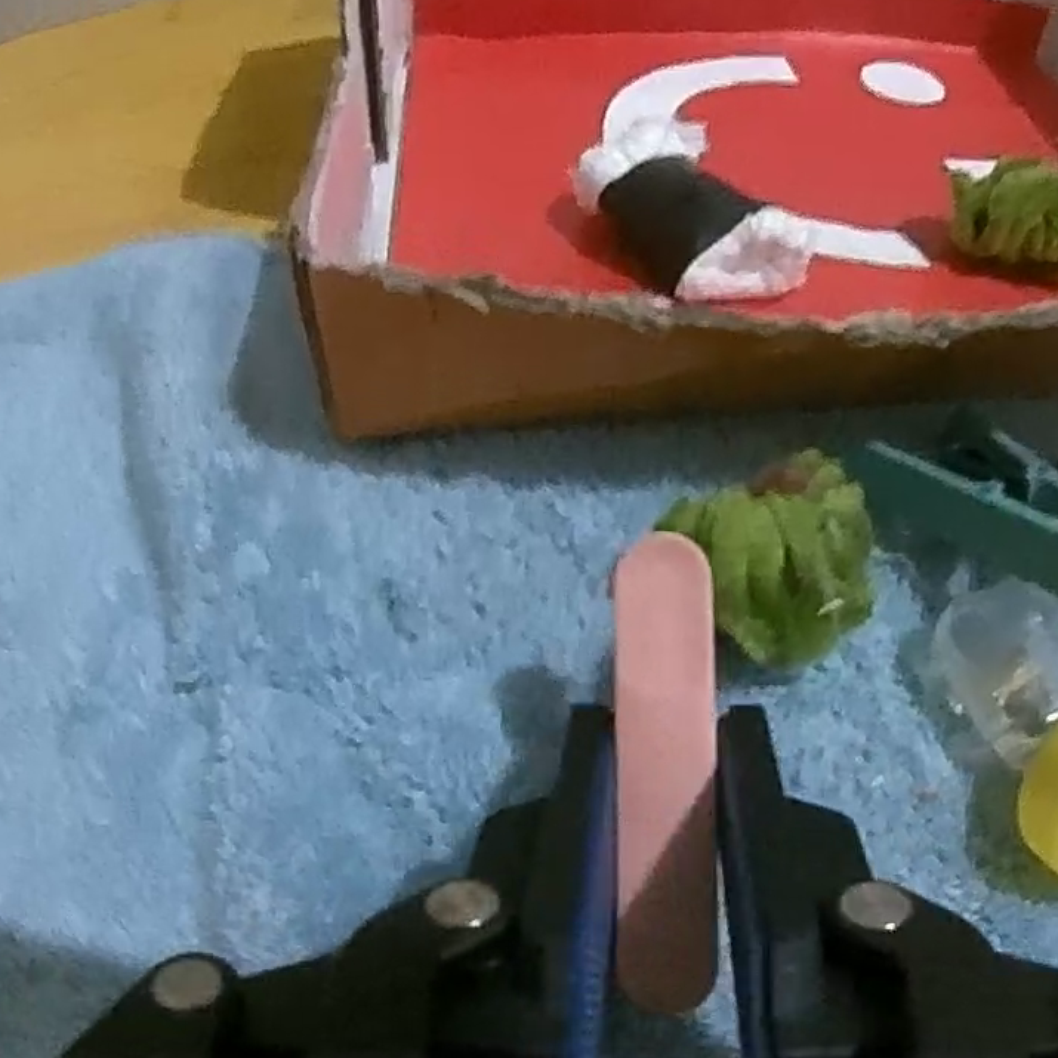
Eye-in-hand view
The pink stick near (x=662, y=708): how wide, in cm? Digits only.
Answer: 1.2
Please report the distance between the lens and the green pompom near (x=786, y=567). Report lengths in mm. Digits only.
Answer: 140
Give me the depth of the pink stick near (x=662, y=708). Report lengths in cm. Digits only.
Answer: 11.0
